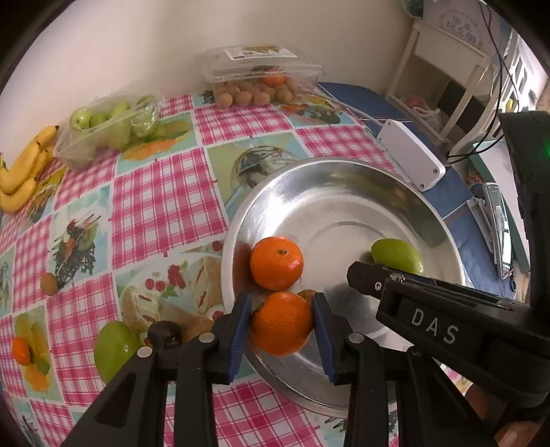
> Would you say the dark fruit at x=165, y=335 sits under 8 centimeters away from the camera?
No.
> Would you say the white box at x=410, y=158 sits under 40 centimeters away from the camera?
Yes.
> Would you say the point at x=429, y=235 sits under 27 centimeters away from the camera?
Yes.
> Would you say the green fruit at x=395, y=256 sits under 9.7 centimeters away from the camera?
No.
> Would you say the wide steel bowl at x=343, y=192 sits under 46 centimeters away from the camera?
Yes.
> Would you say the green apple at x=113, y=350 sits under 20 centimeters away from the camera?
Yes.
